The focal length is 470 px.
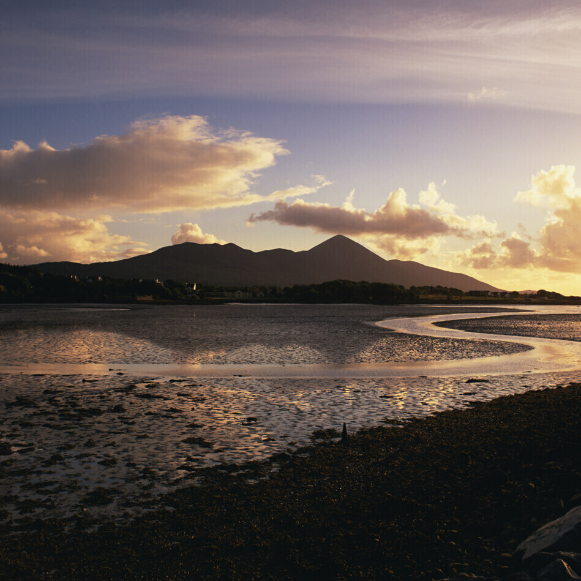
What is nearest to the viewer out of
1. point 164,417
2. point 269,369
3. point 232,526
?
point 232,526

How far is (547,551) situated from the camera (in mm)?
6532

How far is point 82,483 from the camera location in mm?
10660

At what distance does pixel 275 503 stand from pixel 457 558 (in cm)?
358

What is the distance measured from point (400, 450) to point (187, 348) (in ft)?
92.1

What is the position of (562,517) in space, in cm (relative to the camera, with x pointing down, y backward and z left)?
(352, -742, -421)

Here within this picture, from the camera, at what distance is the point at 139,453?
12.7 metres

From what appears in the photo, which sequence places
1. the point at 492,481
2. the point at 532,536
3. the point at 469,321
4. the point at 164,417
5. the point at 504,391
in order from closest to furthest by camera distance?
the point at 532,536, the point at 492,481, the point at 164,417, the point at 504,391, the point at 469,321

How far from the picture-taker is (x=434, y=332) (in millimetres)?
54379

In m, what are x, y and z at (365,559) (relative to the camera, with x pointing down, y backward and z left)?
(4.13, -7.33, -1.14)

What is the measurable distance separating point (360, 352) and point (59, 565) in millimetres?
29168

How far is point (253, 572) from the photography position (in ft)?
23.3

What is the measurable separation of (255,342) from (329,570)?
35.4 metres

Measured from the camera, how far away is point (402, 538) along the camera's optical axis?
7.91 meters

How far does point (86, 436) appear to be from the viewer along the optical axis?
46.7 ft

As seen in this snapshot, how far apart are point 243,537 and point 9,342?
40161 mm

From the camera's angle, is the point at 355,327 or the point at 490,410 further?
the point at 355,327

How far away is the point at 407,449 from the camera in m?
12.5

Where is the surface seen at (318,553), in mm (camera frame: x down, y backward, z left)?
(4162, -7570, -446)

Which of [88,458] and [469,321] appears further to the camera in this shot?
[469,321]

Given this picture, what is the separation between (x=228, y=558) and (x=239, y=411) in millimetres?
9860

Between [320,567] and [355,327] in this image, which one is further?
[355,327]

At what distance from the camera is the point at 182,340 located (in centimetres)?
4417
